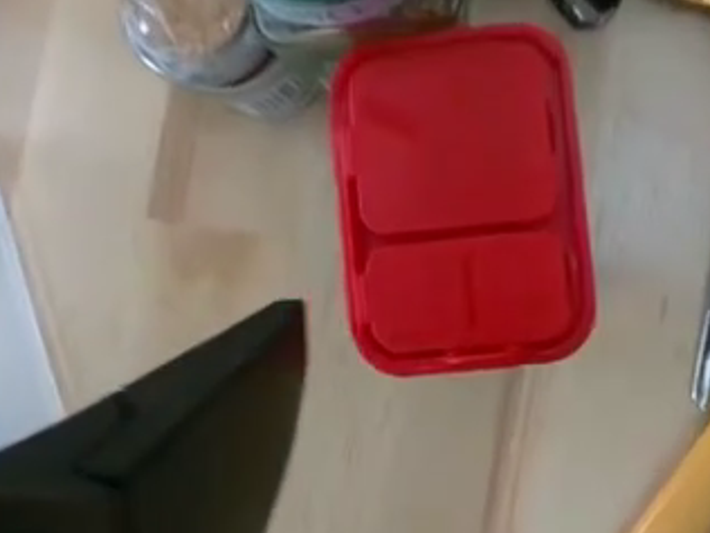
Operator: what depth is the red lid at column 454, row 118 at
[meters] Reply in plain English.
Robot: Relative to the camera, the red lid at column 454, row 118 sits at a depth of 0.138 m.
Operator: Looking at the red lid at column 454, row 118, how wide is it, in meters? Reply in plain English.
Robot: Measured across, the red lid at column 454, row 118 comes to 0.046 m.
